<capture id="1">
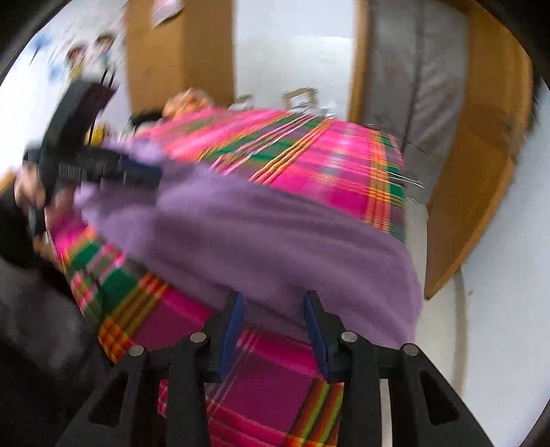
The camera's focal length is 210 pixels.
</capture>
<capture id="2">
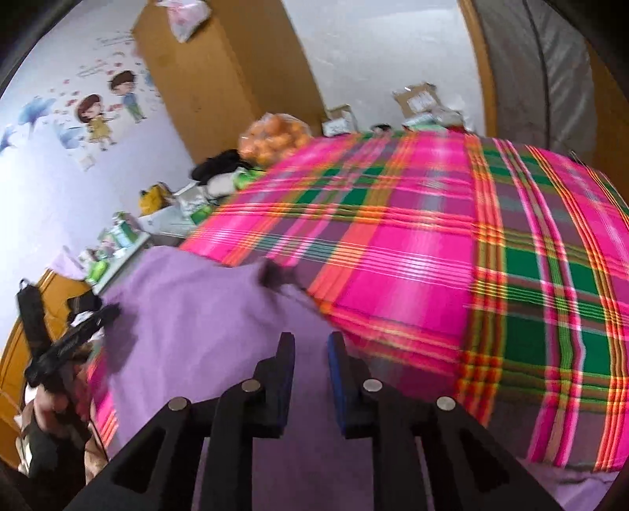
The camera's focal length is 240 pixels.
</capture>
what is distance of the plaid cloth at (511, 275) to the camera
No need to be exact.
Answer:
roughly 147 mm
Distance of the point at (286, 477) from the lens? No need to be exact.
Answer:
roughly 94 mm
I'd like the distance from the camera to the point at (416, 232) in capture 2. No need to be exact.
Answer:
roughly 216 mm
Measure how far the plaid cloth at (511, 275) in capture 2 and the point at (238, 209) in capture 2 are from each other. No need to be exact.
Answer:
roughly 395 mm
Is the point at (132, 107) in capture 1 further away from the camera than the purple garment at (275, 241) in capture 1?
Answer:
yes
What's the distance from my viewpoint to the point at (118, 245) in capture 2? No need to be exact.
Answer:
roughly 958 mm
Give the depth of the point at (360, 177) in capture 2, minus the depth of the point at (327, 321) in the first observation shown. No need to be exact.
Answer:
240 mm
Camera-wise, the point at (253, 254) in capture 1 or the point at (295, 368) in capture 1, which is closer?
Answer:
the point at (295, 368) in capture 1
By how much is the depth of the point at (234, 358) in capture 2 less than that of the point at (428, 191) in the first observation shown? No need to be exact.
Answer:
1274 mm
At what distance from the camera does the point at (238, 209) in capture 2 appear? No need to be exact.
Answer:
roughly 392 mm
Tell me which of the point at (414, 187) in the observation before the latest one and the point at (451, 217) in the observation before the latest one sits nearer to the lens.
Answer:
the point at (451, 217) in the observation before the latest one
